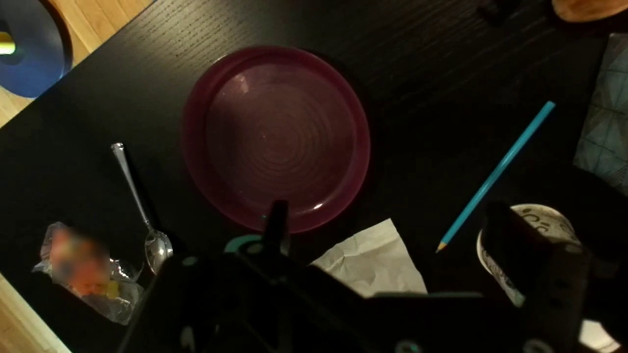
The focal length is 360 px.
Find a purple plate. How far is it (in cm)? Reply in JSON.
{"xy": [277, 138], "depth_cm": 36.0}
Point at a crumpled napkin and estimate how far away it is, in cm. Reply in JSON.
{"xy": [378, 260], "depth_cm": 38.2}
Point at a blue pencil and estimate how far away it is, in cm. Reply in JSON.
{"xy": [495, 177], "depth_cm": 33.7}
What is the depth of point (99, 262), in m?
0.451
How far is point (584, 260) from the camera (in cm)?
11.0
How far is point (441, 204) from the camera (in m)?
0.358
